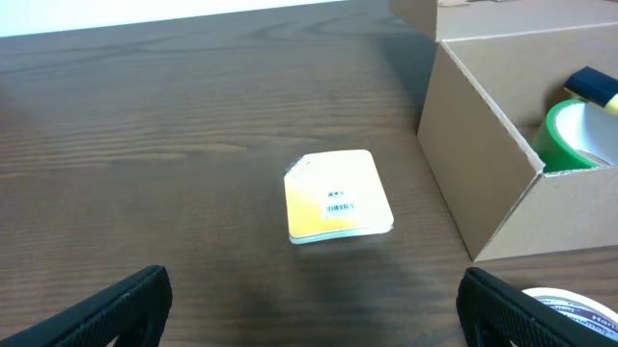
The green tape roll seen at (572, 130) closer than 0.7 metres to the fingertips? (yes/no)

Yes.

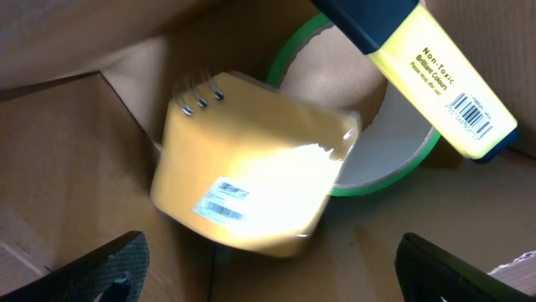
The yellow highlighter seen at (391, 28) closer than 0.1 metres to the fingertips? (yes/no)

Yes.

